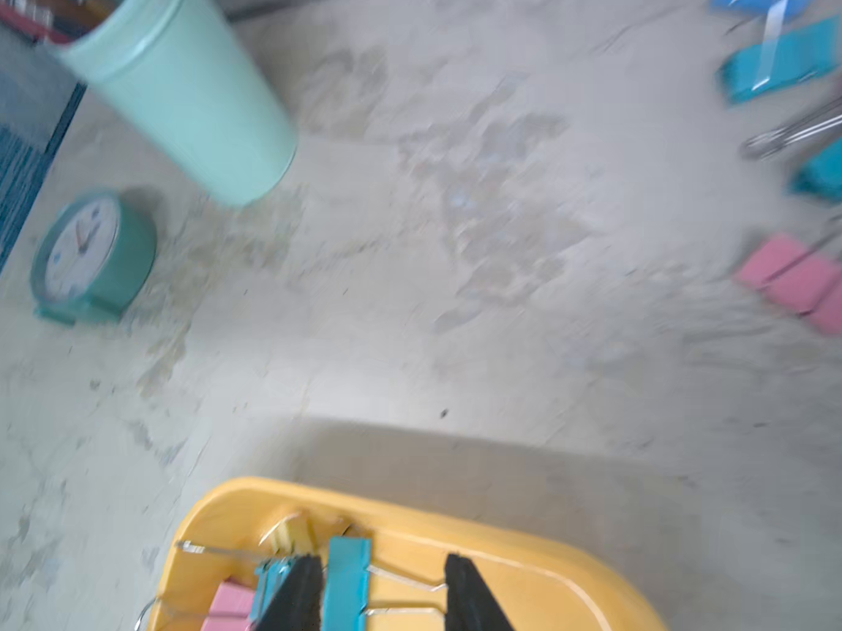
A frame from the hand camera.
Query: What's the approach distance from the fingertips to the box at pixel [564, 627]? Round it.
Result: 3 inches
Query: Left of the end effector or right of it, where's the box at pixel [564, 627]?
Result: right
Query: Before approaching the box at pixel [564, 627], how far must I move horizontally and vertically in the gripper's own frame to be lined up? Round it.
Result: 4 inches to the right, 5 inches down
